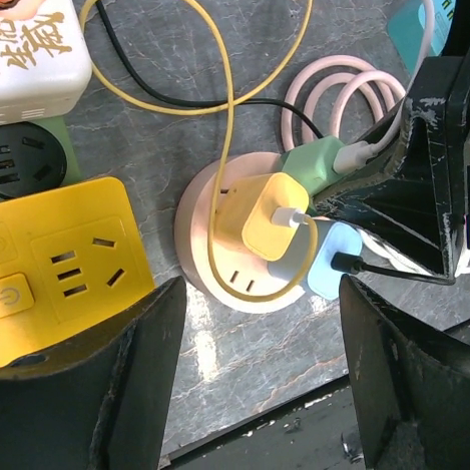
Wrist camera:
Q: Compared with the yellow plug at (246, 228), which side edge of the frame is the pale blue plug at (337, 237) closer to, right or left?
A: right
Q: If you subtract the horizontal image position of the pale blue plug at (337, 237) from that of the yellow plug at (246, 228), measured from the left edge, is the result positive?
A: no
